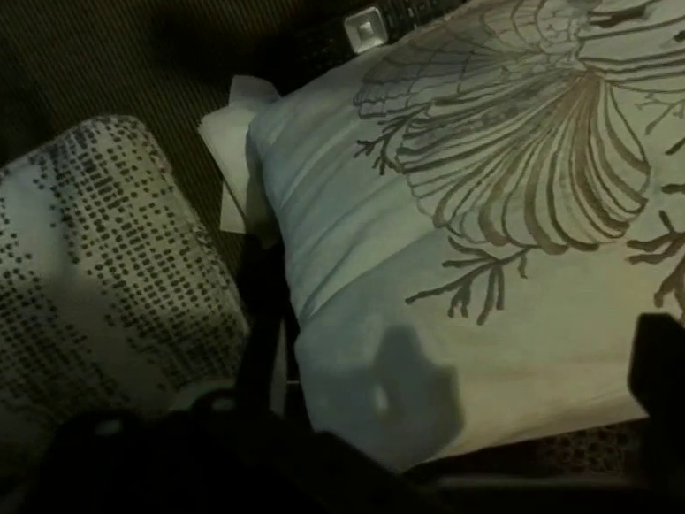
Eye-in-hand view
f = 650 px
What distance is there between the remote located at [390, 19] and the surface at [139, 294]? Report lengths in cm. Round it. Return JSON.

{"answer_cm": 34}

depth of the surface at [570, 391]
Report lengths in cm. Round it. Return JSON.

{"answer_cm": 31}

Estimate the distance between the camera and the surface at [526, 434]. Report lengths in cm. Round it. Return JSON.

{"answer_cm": 32}

